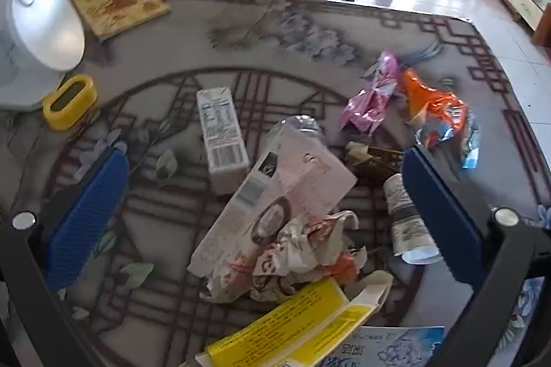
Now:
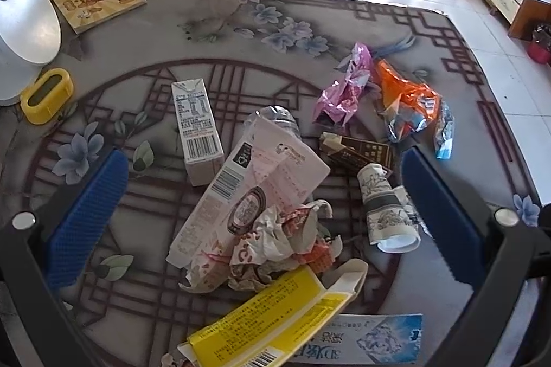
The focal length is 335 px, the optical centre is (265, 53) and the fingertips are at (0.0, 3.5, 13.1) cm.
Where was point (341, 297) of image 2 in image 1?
[364, 310]
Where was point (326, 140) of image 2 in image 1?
[352, 149]
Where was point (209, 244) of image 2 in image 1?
[231, 254]
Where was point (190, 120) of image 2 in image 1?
[215, 129]
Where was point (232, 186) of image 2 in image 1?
[257, 195]
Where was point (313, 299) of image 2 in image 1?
[336, 311]
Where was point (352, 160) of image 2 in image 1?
[378, 170]
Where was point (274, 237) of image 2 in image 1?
[299, 248]
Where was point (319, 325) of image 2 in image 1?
[341, 338]
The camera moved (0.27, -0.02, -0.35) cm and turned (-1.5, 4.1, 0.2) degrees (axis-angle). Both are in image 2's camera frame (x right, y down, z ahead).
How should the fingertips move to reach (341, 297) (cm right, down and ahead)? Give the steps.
Same point in image 1: (364, 310)
Lens distortion: too large to triangulate
Depth by eye ≈ 19.1 cm
Right of the camera ≈ 5.5 cm
Down from the camera ≈ 17.8 cm
Offset = (right, down, depth) − fingertips = (5.5, 17.8, 19.1) − (0.0, 3.5, 13.1) = (5.5, 14.3, 6.0) cm
Between the fingers? no
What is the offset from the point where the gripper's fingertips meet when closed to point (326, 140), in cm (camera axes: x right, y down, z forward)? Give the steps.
Same point in image 1: (352, 149)
Lens distortion: small
Corrected for the turn = (352, 149) rotated by (1.5, -4.1, -0.2) degrees = (327, 138)
Disparity in y = 138 − 140 = -2 px, too small to triangulate
Depth by eye ≈ 35.8 cm
Right of the camera ≈ 6.7 cm
Down from the camera ≈ 9.6 cm
Offset = (right, down, depth) − fingertips = (6.7, 9.6, 35.8) − (0.0, 3.5, 13.1) = (6.7, 6.1, 22.7) cm
Between the fingers? no
